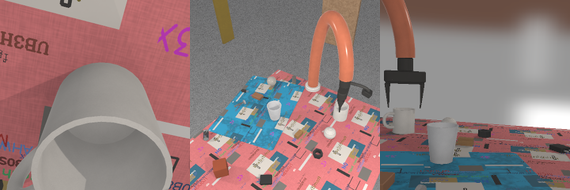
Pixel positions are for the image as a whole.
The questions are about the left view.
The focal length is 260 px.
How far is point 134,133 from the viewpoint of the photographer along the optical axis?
0.20 meters

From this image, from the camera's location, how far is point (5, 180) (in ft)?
0.76

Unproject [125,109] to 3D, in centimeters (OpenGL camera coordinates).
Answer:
(1.5, -0.7, -12.4)

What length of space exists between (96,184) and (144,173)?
3.3 cm

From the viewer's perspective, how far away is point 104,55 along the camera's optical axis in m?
0.18

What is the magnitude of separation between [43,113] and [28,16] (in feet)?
0.24

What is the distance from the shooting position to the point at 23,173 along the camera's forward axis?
0.586 ft

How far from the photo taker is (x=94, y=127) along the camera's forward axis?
20.3cm

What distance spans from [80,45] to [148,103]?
6.2 centimetres

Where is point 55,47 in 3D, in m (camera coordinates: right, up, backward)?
(-0.027, 0.033, -0.181)

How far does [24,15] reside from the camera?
17.2cm

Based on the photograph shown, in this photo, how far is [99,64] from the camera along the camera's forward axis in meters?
0.18

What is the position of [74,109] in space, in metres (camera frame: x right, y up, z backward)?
(-0.010, -0.007, -0.127)

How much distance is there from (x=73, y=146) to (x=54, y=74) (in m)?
0.06

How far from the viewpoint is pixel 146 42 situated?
0.583 feet

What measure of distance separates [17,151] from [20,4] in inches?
4.67

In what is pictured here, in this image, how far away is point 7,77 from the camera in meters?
0.19
